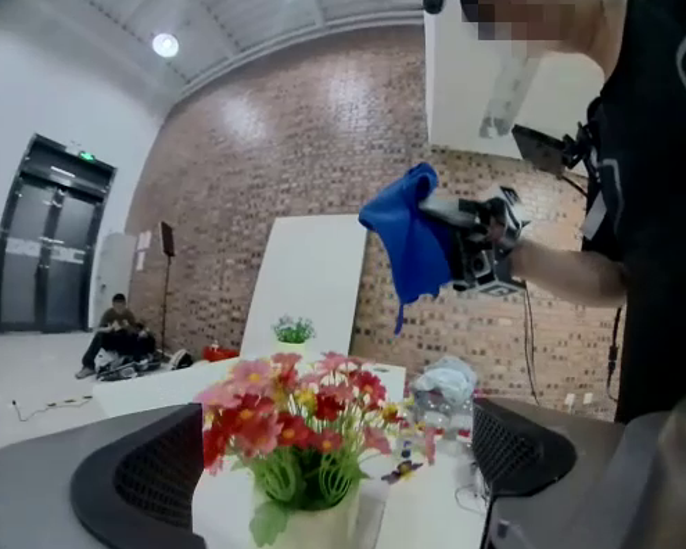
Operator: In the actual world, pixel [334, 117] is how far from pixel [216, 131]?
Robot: 1.90 m
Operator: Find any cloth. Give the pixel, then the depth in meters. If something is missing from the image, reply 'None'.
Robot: [408, 236], 0.22 m
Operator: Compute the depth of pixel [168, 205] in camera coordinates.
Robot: 2.60 m from the camera.
